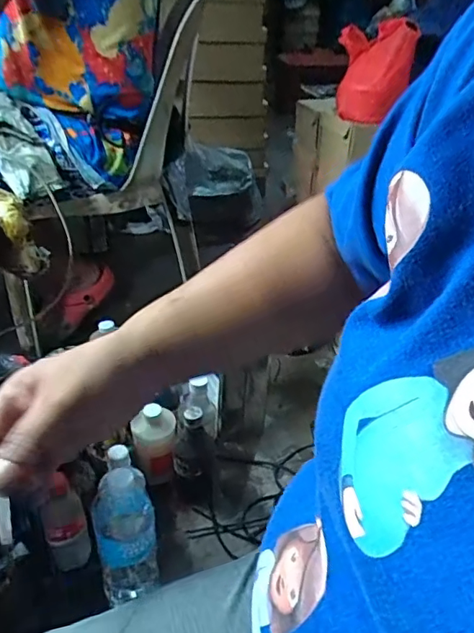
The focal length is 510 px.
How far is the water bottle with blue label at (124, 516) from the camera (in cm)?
66.7
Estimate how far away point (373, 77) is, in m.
0.99
